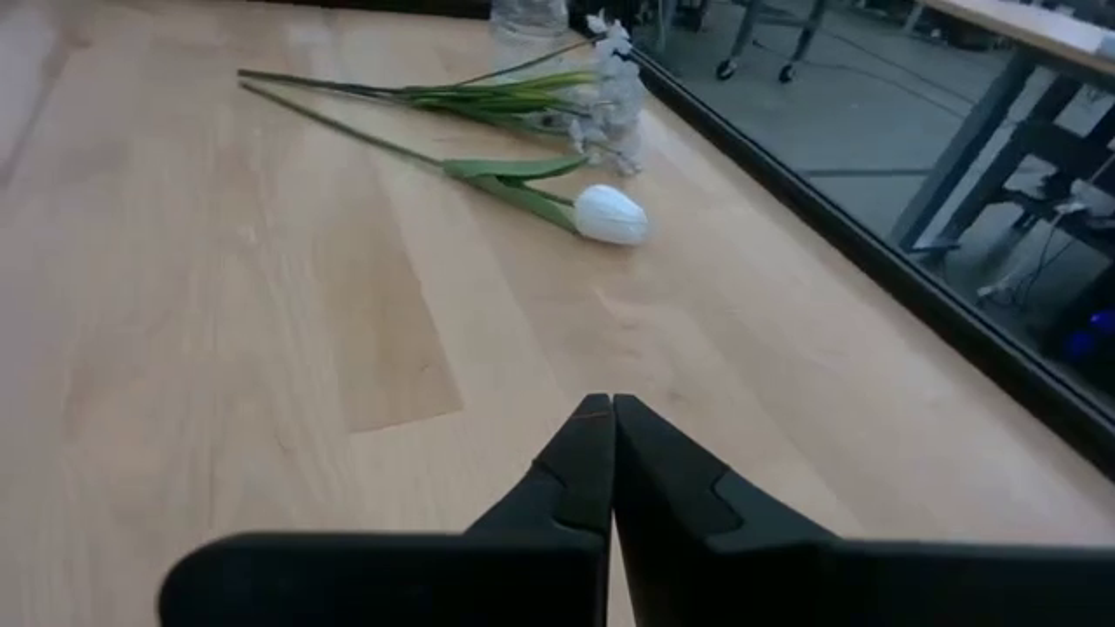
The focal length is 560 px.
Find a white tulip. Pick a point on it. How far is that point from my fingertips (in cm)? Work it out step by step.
Where the fingertips would meet: at (614, 412), depth ≈ 10.9 cm
White tulip: at (608, 213), depth ≈ 33.8 cm
Ahead = object depth - fingertip depth = 33.8 - 10.9 = 22.9 cm
Right of the fingertips ≈ 1.9 cm
Down from the fingertips ≈ -8.0 cm
Distance = √(ahead² + right² + down²) = √(22.9² + 1.9² + (-8.0)²) = 24.3 cm
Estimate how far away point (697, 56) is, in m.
3.88
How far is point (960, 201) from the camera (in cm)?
232.7
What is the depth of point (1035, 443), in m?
0.29
